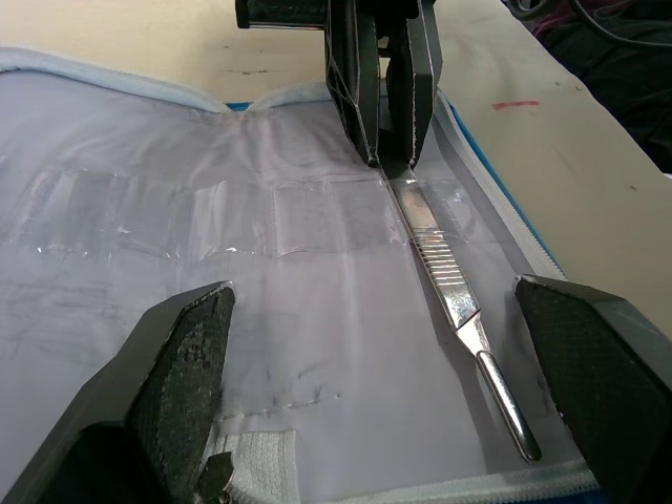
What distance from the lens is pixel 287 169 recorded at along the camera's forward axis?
13.3cm

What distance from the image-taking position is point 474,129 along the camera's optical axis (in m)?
0.16

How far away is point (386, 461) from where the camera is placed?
0.08 metres

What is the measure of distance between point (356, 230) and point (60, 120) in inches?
4.73

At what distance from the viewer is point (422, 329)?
0.09 m

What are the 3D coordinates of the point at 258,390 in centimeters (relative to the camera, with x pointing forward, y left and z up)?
(8.7, 1.6, -3.0)

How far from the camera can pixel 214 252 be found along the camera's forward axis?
0.11 m

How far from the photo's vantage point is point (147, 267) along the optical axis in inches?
4.15

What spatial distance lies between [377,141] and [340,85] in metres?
0.03

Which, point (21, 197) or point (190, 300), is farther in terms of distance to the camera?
point (21, 197)

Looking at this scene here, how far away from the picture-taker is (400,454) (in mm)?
77

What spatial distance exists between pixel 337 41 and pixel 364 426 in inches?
4.75

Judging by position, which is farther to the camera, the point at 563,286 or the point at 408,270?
the point at 408,270

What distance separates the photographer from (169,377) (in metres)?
0.06

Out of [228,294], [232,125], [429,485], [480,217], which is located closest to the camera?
[429,485]

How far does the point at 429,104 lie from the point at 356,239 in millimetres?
58

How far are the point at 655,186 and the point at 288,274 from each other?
126 millimetres

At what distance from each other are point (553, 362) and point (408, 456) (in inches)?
1.35

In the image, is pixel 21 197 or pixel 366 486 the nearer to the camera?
pixel 366 486

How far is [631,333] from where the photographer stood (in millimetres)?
65

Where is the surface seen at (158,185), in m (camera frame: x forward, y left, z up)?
(0.128, 0.055, 0.020)

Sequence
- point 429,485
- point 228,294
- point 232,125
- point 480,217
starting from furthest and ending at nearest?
1. point 232,125
2. point 480,217
3. point 228,294
4. point 429,485

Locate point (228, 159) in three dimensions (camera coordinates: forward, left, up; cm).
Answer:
(13.8, 3.6, 3.0)
